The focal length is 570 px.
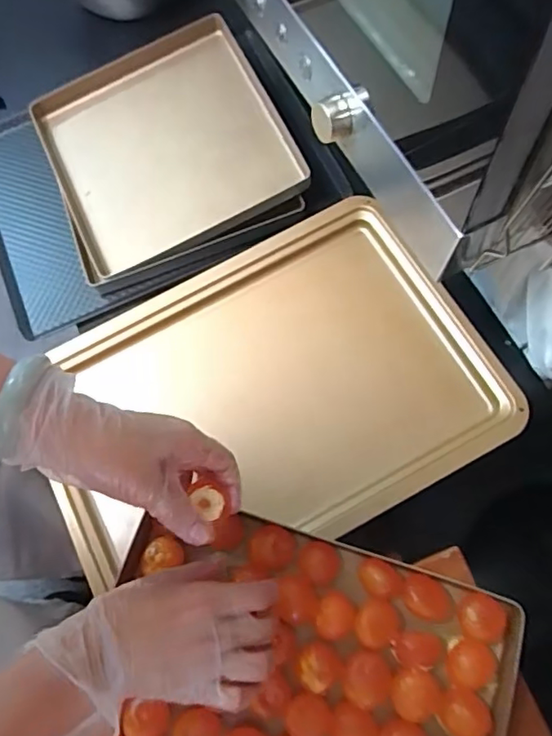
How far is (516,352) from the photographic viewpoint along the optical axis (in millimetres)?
657

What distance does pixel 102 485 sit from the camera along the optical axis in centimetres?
32.9

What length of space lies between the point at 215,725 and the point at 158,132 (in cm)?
67.6

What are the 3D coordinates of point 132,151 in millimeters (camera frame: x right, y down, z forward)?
(-190, -287, 752)

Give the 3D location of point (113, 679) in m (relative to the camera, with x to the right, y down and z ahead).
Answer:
(-0.094, 0.181, 0.329)

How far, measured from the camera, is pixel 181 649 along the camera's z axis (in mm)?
342

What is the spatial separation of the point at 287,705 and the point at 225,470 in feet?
0.548

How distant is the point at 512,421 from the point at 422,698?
0.308 m

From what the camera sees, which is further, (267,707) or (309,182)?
(309,182)

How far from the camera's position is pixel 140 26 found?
0.884 metres

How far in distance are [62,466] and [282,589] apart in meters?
0.184

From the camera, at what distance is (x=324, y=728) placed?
1.270 ft

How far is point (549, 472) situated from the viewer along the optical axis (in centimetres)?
102.4

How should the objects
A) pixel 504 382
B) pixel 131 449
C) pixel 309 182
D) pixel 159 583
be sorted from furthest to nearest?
pixel 309 182 → pixel 504 382 → pixel 159 583 → pixel 131 449

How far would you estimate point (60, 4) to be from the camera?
89.3 cm

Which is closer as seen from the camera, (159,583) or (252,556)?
(159,583)

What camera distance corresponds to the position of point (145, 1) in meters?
0.839

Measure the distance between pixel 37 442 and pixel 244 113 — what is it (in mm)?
566

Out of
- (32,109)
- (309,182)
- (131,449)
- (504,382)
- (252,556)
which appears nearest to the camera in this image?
(131,449)

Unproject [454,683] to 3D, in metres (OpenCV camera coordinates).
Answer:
(0.123, 0.218, 0.391)

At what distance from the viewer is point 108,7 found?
85.8 centimetres

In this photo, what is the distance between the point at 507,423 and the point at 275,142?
17.11 inches
